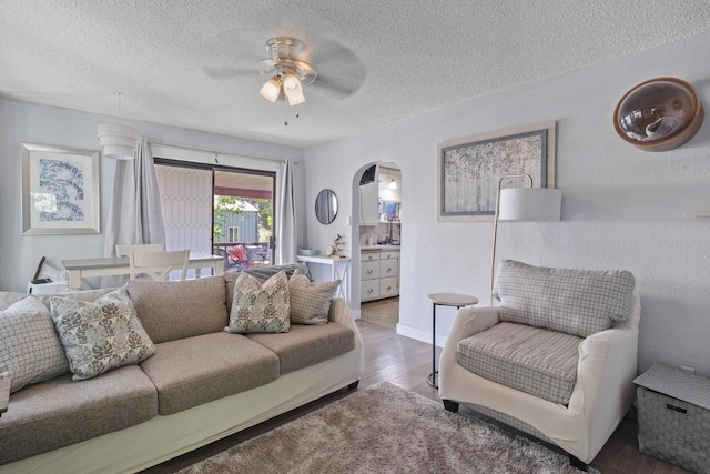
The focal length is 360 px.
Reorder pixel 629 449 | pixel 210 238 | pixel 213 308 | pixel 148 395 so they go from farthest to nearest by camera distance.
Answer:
1. pixel 210 238
2. pixel 213 308
3. pixel 629 449
4. pixel 148 395

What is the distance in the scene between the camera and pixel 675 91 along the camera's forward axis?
2223 millimetres

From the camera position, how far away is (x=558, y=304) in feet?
7.65

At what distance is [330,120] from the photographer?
13.1ft

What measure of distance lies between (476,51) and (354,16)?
911 mm

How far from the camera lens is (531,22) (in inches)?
81.0

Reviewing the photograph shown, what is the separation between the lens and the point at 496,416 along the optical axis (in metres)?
2.12

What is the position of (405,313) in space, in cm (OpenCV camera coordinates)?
(57, 87, 406)

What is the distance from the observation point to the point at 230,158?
486 centimetres

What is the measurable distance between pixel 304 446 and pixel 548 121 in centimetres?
290

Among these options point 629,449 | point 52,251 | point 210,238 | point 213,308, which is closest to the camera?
point 629,449

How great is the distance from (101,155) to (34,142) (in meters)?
0.54

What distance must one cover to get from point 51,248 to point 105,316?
2496 millimetres

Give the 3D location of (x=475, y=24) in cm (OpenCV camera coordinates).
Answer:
(70, -123, 208)

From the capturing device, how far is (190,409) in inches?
73.4

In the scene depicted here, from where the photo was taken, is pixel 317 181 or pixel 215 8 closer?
pixel 215 8

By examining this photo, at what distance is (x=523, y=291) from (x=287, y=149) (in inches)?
158

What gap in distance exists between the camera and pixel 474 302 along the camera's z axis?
279cm

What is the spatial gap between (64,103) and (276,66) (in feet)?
8.49

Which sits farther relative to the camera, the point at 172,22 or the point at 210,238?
the point at 210,238

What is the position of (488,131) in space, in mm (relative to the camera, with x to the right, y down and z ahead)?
(1213, -956, 3256)

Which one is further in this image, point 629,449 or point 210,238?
point 210,238

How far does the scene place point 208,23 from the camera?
2.08 meters
